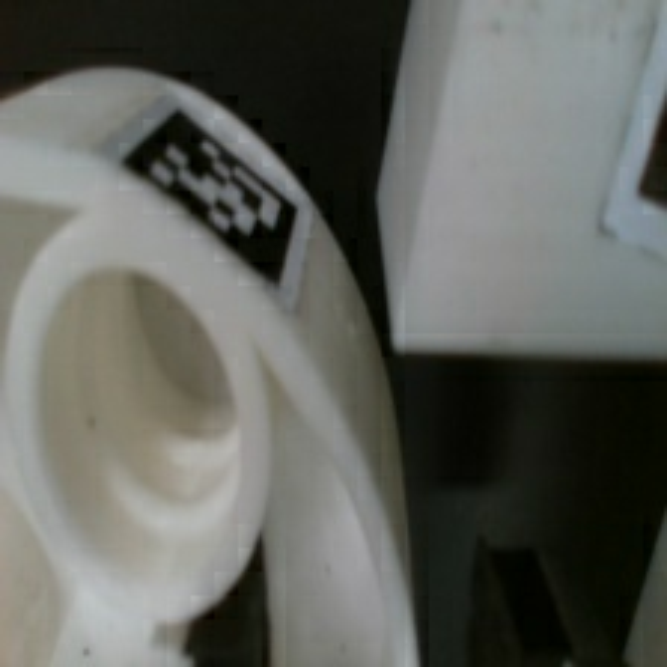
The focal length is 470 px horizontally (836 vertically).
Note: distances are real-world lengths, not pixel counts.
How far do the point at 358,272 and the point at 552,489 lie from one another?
4.7 centimetres

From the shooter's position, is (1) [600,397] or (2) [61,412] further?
(1) [600,397]

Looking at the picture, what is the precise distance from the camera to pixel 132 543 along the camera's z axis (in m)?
0.065

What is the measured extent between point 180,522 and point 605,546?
0.275 feet

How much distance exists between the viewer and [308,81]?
7.8 centimetres

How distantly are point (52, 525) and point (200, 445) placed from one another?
0.075ft

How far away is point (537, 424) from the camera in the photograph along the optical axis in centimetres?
9.2

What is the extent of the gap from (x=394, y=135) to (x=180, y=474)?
4.5cm

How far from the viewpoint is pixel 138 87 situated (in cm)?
7.2

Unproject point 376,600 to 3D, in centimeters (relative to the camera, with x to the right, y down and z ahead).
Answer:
(0.7, 2.7, 8.4)

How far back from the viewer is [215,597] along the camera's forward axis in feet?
0.211

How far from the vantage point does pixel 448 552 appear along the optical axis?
0.099m

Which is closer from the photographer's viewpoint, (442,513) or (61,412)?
(61,412)

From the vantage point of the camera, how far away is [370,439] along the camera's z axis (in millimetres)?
63

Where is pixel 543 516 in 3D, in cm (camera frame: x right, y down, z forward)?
(4.2, 2.2, 9.6)

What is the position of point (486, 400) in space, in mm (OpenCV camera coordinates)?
(29, 8, 91)

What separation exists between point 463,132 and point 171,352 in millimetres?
59

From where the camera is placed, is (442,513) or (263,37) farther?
(442,513)

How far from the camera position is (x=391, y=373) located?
0.090 meters

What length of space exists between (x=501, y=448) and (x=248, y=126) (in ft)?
0.194

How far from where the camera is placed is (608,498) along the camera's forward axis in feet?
0.311
